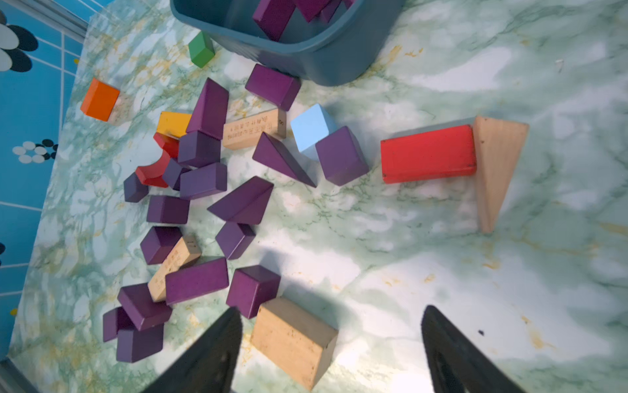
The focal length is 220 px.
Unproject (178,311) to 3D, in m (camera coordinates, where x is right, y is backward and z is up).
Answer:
(-0.150, -0.256, -0.119)

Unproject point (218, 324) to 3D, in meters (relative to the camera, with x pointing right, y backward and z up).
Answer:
(-0.033, -0.080, -0.042)

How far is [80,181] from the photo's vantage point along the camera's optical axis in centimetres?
41.5

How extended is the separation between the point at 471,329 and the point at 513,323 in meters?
0.02

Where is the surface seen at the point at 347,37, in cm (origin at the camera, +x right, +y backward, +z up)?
(2.4, -14.9, 10.2)

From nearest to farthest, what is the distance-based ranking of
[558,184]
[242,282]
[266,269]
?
[558,184]
[242,282]
[266,269]

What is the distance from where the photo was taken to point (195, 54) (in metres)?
0.29

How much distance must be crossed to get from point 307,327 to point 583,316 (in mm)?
165

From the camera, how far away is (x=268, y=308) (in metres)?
0.17

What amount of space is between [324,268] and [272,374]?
0.320 feet

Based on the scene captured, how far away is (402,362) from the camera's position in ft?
0.50

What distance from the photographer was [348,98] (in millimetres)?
200

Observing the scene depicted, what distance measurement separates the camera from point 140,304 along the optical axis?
25.3 cm

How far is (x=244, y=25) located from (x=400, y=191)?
27.4 centimetres

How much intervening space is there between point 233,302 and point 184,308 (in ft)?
0.34

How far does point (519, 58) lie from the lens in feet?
0.47

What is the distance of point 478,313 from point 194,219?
10.99 inches

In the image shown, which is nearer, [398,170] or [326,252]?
[398,170]

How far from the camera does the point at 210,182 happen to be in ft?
0.80

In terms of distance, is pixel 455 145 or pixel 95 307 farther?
pixel 95 307

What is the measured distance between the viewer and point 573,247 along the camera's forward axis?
121 mm

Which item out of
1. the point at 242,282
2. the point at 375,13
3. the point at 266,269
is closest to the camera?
the point at 375,13

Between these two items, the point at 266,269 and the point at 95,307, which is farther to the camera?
the point at 95,307
